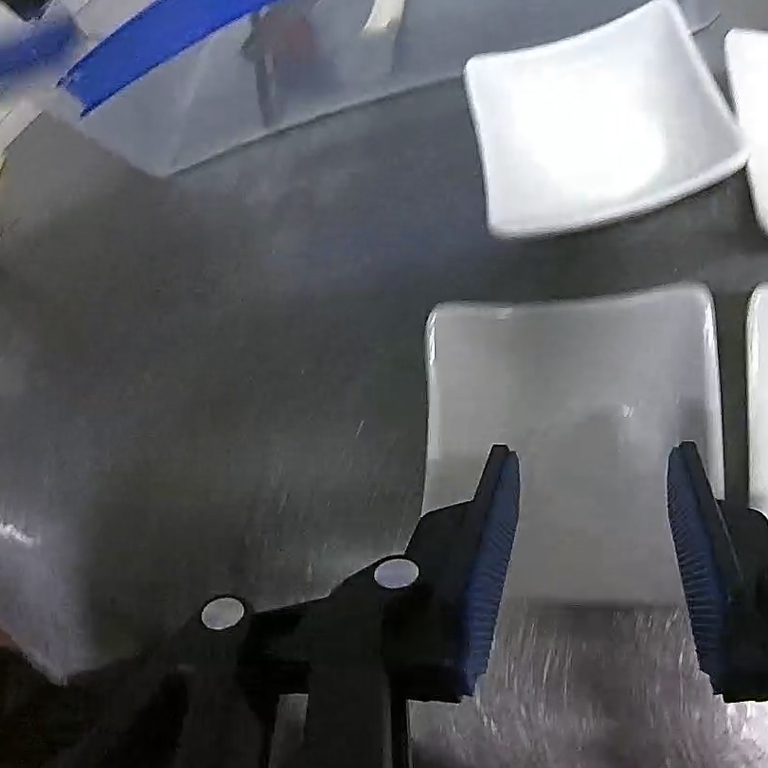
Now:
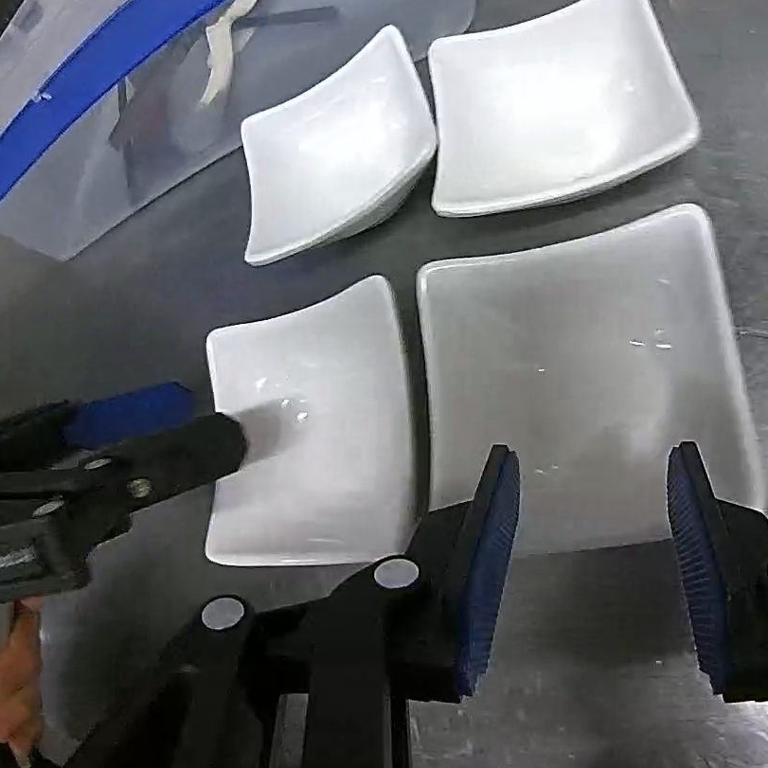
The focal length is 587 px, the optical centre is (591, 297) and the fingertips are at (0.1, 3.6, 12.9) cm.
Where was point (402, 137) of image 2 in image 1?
[682, 127]
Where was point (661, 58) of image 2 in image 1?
out of view
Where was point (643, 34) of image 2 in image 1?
out of view
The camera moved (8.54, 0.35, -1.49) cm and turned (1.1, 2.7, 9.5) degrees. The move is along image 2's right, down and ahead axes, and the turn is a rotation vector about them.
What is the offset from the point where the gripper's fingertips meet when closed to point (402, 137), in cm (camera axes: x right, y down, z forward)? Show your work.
Same point in image 1: (682, 127)
Lens distortion: significant, but it mostly cancels in the depth
Without the rotation = (682, 127) rotated by (-1.1, -2.7, -9.5) degrees = (626, 130)
Parallax in x = 626 − 402 = 224 px
Pixels from centre = 626 − 591 = 35 px
Depth = (focal length × move right − pixels from centre × move ahead) ÷ parallax = (587 × 8.54 − 35 × (-1.49)) ÷ 224 = (5012.98 − (-52.15)) ÷ 224 = 5065.13 ÷ 224 = 22.6 cm
Right of the camera ≈ -7.7 cm
Down from the camera ≈ -6.6 cm
Offset = (right, down, depth) − fingertips = (-7.7, -6.6, 22.6) − (0.1, 3.6, 12.9) = (-7.8, -10.2, 9.7) cm
Between the fingers? no
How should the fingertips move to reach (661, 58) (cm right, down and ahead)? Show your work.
Same point in image 1: out of view, so can't triangulate
Estimated depth ≈ 20.6 cm
Right of the camera ≈ 2.6 cm
Down from the camera ≈ -9.0 cm
Offset = (right, down, depth) − fingertips = (2.6, -9.0, 20.6) − (0.1, 3.6, 12.9) = (2.5, -12.6, 7.7) cm
Between the fingers? no
